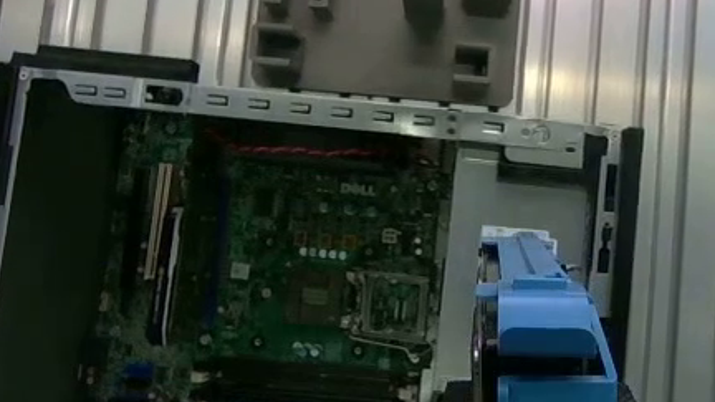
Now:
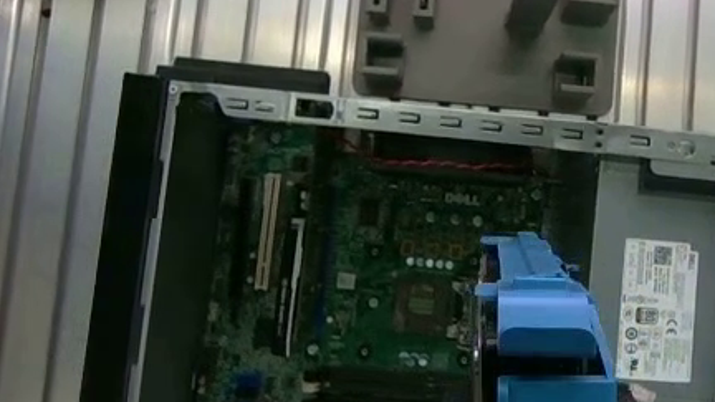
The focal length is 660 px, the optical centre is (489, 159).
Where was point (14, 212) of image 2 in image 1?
out of view
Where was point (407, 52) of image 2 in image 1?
[306, 43]
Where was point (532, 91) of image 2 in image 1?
[433, 82]
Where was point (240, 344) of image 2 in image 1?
[132, 335]
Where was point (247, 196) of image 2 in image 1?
[141, 185]
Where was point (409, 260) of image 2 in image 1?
[302, 250]
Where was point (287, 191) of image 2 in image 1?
[178, 180]
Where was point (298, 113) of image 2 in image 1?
[148, 99]
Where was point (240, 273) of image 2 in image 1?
[133, 263]
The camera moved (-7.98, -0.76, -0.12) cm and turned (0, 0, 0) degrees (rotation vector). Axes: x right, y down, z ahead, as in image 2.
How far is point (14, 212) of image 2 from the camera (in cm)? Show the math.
In image 1: out of view, so can't triangulate
Estimated depth ≈ 50.0 cm
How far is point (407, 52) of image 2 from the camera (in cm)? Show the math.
In image 1: (306, 43)
Lens distortion: small
With the camera's turn undone = (306, 43) rotated by (0, 0, 0) degrees = (306, 43)
Disparity in x = 306 - 407 = -101 px
Pixels from centre = 306 - 489 = -183 px
Depth = (focal length × move right - pixels from centre × move ahead) / disparity = (660 × (-7.98) - (-183) × (-0.12)) / (-101) = (-5266.8 - 21.96) / (-101) = -5288.76 / (-101) = 52.4 cm
